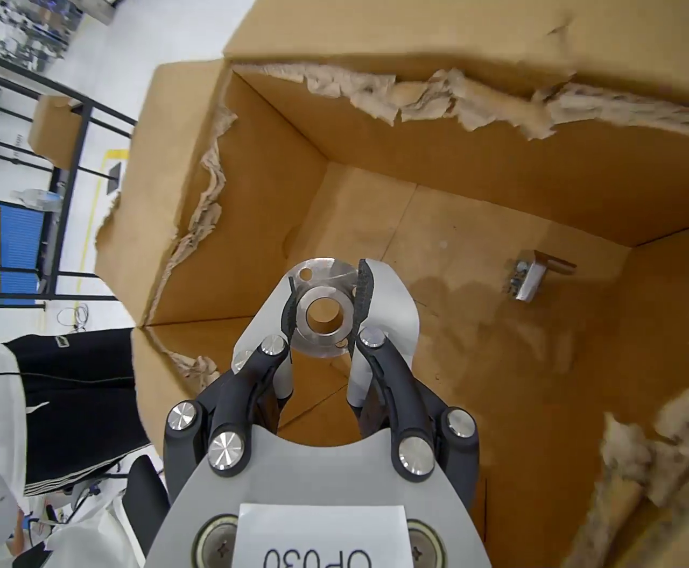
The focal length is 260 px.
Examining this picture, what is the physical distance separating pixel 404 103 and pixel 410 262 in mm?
157

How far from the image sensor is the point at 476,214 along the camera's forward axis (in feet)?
0.75

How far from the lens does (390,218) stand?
27.0 centimetres

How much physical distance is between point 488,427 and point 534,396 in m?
0.05

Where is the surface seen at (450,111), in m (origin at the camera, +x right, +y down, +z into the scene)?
(0.056, -0.078, 0.120)

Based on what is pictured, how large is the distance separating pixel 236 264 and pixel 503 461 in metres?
0.30

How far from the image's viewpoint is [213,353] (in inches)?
8.72

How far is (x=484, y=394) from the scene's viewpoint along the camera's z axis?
22.0 centimetres

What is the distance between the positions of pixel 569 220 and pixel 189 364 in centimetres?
30.8

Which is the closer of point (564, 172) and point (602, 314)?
point (564, 172)

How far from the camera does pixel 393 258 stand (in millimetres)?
266

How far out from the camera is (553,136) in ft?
0.35

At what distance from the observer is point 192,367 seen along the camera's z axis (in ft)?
0.64

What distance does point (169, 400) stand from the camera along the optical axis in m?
0.19

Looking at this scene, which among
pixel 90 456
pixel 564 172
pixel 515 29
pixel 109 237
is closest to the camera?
pixel 515 29

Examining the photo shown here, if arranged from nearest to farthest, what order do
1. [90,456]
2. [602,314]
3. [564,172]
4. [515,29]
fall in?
[515,29], [564,172], [602,314], [90,456]

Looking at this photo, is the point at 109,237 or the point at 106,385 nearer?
the point at 109,237

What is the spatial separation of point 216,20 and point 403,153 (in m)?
2.40

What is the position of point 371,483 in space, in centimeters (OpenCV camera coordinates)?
(0.9, 4.9, 5.7)

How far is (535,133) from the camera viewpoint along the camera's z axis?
10.5 cm

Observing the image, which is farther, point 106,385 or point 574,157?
point 106,385

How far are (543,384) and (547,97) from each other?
0.21 metres

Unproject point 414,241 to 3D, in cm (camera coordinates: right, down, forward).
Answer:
(7.9, -3.1, 25.6)
